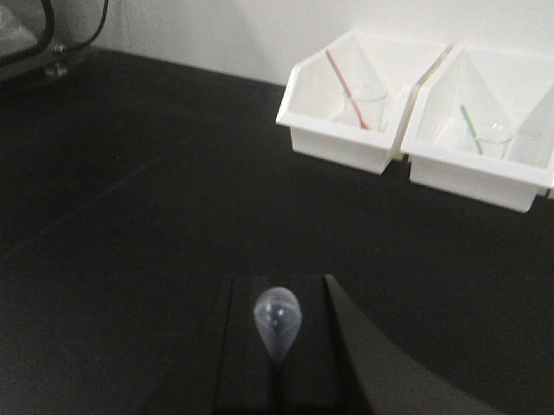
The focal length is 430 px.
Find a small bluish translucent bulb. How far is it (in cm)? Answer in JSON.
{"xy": [277, 322], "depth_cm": 9.4}
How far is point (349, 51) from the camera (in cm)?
62.9
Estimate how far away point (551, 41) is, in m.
0.529
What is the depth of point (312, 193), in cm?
49.9
